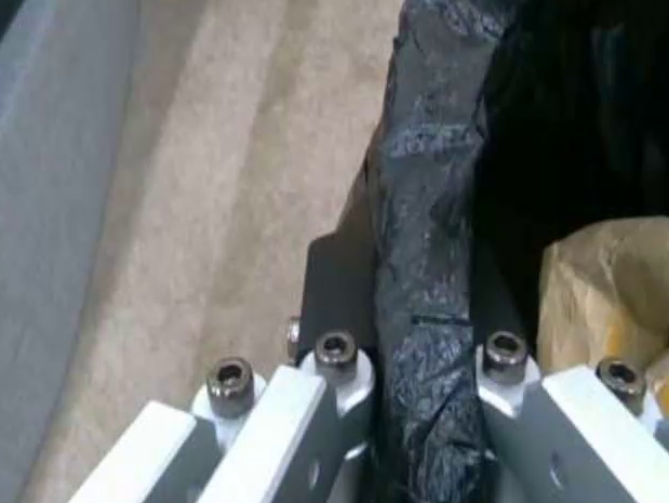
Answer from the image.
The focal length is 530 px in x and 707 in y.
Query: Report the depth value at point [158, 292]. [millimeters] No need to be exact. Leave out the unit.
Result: 550
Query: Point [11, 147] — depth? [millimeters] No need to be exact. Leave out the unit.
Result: 446
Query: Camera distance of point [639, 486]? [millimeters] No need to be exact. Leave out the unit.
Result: 67
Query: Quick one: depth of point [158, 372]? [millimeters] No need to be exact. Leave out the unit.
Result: 510
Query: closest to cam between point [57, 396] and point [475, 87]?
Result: point [475, 87]
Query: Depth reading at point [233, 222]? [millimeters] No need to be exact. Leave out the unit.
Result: 576
